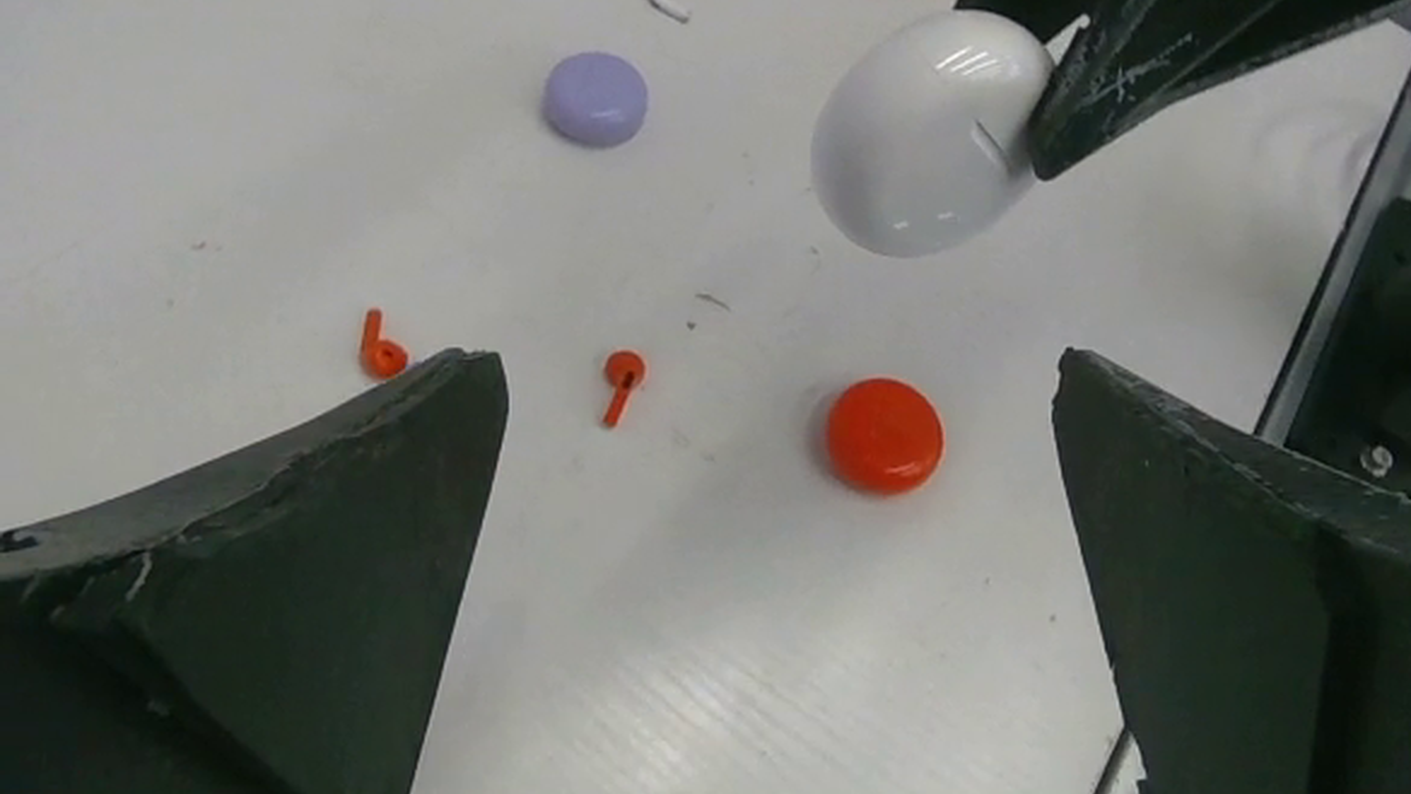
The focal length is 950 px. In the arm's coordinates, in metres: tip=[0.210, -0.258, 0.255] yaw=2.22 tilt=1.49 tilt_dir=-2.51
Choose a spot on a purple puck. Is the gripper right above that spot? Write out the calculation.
Purple puck: at (596, 92)
Where the gripper would land: (667, 679)
Offset right in the picture ≈ -0.055 m
Offset up in the picture ≈ 0.254 m
Picture right, in the arm's axes = (cos(yaw), sin(yaw)) = (cos(2.22), sin(2.22)) = (-0.605, 0.797)
Picture up, in the arm's axes = (-sin(yaw), cos(yaw)) = (-0.797, -0.605)
Move = offset right × picture right + offset up × picture up = -0.055 × (-0.605, 0.797) + 0.254 × (-0.797, -0.605) = (-0.169, -0.198) m
New position = tip + move = (0.210, -0.258) + (-0.169, -0.198) = (0.041, -0.456) m
Length of the move = √((-0.169)² + (-0.198)²) = 0.260 m
Lined up (within 0.02 m)? 0.260 ≥ 0.02, so no
